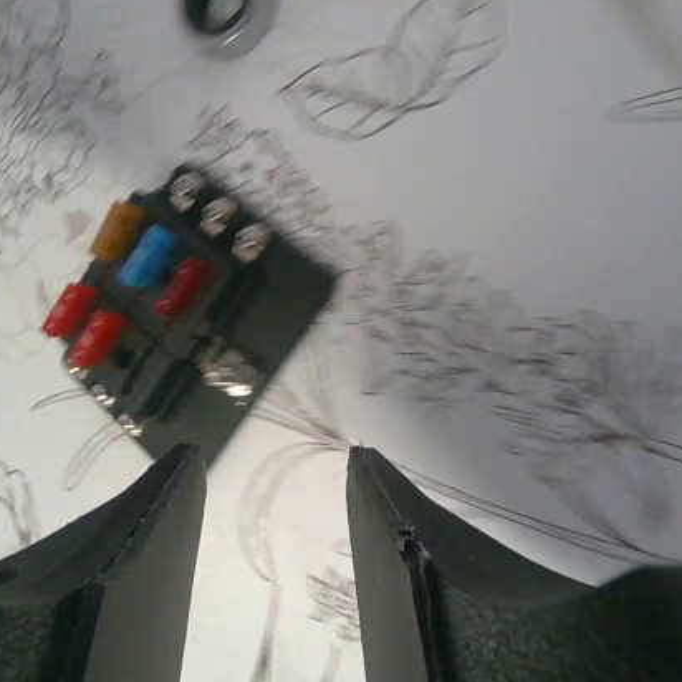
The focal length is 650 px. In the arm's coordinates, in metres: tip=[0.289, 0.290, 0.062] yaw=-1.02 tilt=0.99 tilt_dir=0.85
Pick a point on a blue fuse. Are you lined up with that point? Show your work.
Blue fuse: pixel (149, 259)
Where the gripper would land if lowered straight down: (337, 450)
Offset right in the image ≈ -0.046 m
Offset up in the image ≈ 0.057 m
Image right, in the arm's axes = (cos(yaw), sin(yaw)) = (cos(-1.02), sin(-1.02)) = (0.523, -0.852)
Image up, in the arm's axes = (-sin(yaw), cos(yaw)) = (0.852, 0.523)
Move = offset right × image right + offset up × image up = -0.046 × (0.523, -0.852) + 0.057 × (0.852, 0.523) = (0.025, 0.069) m
Target = tip + move = (0.289, 0.290) + (0.025, 0.069) = (0.314, 0.359) m
Length of the move = √(0.025² + 0.069²) = 0.073 m
Lined up (within 0.02 m)? 0.073 ≥ 0.02, so no
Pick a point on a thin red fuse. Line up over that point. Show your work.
Thin red fuse: pixel (189, 278)
Where the gripper would land if lowered straight down: (337, 450)
Offset right in the image ≈ -0.034 m
Offset up in the image ≈ 0.050 m
Image right, in the arm's axes = (cos(yaw), sin(yaw)) = (cos(-1.02), sin(-1.02)) = (0.523, -0.852)
Image up, in the arm's axes = (-sin(yaw), cos(yaw)) = (0.852, 0.523)
Move = offset right × image right + offset up × image up = -0.034 × (0.523, -0.852) + 0.050 × (0.852, 0.523) = (0.025, 0.055) m
Target = tip + move = (0.289, 0.290) + (0.025, 0.055) = (0.314, 0.345) m
Length of the move = √(0.025² + 0.055²) = 0.060 m
Lined up before the move (within 0.02 m)? 0.060 ≥ 0.02, so no
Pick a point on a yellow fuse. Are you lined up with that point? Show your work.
Yellow fuse: pixel (120, 230)
Where the gripper would land if lowered straight down: (337, 450)
Offset right in the image ≈ -0.059 m
Offset up in the image ≈ 0.067 m
Image right, in the arm's axes = (cos(yaw), sin(yaw)) = (cos(-1.02), sin(-1.02)) = (0.523, -0.852)
Image up, in the arm's axes = (-sin(yaw), cos(yaw)) = (0.852, 0.523)
Move = offset right × image right + offset up × image up = -0.059 × (0.523, -0.852) + 0.067 × (0.852, 0.523) = (0.026, 0.085) m
Target = tip + move = (0.289, 0.290) + (0.026, 0.085) = (0.315, 0.375) m
Length of the move = √(0.026² + 0.085²) = 0.089 m
Lined up (within 0.02 m)? 0.089 ≥ 0.02, so no
